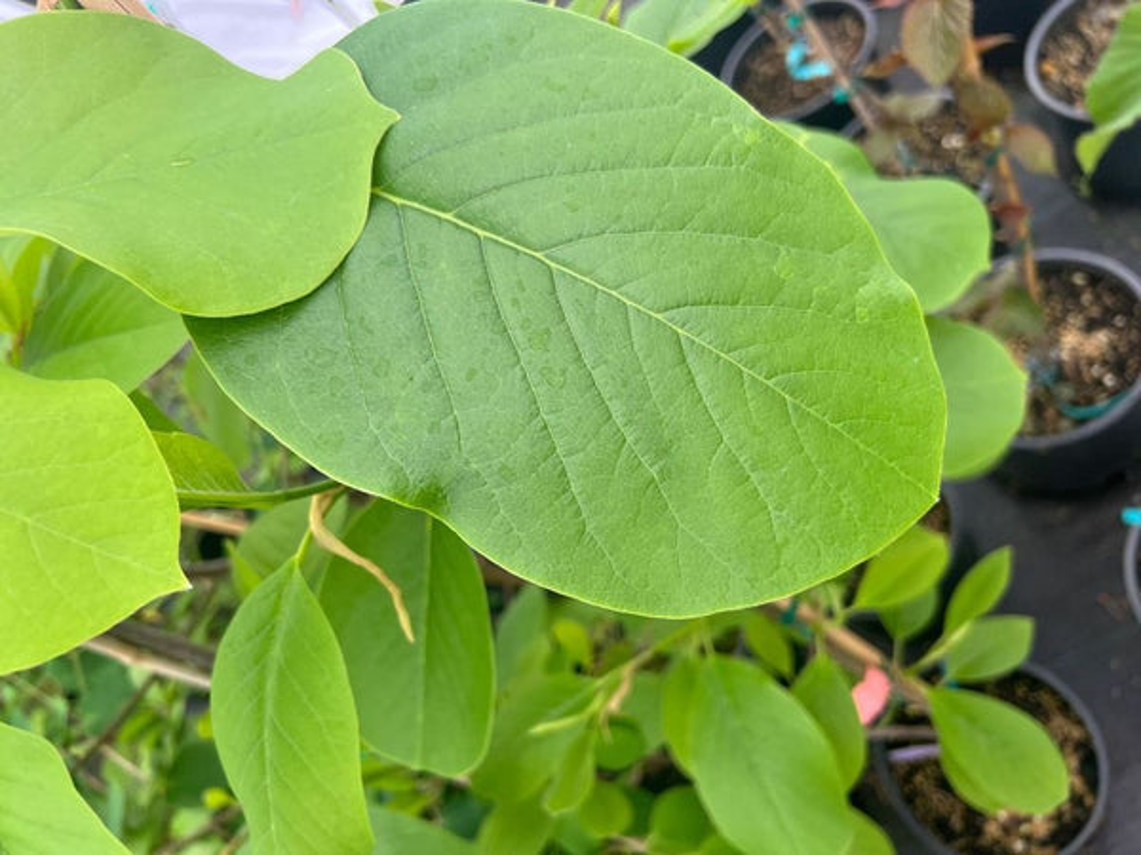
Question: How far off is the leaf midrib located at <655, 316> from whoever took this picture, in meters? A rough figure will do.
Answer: I'd estimate 0.33m.

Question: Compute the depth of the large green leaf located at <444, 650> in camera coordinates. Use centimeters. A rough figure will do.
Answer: About 43cm from the camera.

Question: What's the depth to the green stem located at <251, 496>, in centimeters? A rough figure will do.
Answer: Roughly 37cm from the viewpoint.

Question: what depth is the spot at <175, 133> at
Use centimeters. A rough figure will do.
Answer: Close to 34cm.

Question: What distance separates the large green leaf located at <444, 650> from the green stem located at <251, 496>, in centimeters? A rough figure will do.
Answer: Roughly 9cm in a straight line.

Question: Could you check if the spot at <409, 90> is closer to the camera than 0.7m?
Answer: yep

